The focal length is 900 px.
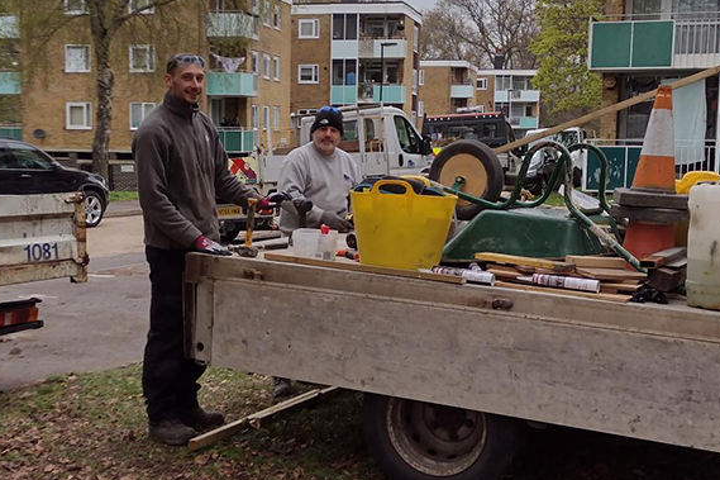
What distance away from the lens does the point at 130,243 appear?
15615 millimetres

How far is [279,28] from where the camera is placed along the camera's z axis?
50237mm

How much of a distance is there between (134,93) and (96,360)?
3494 cm

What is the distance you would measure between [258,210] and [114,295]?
545 centimetres

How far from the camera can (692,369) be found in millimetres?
3385

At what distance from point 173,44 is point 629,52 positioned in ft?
44.7

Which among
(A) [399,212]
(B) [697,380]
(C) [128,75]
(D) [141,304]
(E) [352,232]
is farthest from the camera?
(C) [128,75]

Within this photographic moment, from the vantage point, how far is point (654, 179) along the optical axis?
170 inches

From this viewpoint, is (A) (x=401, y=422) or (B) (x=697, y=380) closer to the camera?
(B) (x=697, y=380)

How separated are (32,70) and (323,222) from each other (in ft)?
81.4

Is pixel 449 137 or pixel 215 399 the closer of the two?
pixel 215 399

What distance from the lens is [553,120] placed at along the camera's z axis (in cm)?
6164

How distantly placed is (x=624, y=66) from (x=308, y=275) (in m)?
22.0

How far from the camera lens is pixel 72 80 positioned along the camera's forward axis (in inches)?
1682

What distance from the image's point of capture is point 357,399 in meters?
5.54

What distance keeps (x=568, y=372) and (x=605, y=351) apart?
168 millimetres

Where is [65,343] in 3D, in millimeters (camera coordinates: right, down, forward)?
(-2551, 897, 7723)

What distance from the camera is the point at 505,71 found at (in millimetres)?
72400

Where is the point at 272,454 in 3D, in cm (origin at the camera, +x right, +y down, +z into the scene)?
(-45, 110, 469)

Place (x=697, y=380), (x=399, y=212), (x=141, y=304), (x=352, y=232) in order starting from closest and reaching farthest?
1. (x=697, y=380)
2. (x=399, y=212)
3. (x=352, y=232)
4. (x=141, y=304)

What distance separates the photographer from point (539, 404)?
3.63m

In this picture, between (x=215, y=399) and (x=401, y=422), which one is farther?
(x=215, y=399)

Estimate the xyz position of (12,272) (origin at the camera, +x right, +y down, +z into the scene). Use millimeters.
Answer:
(-2252, 214, 5744)
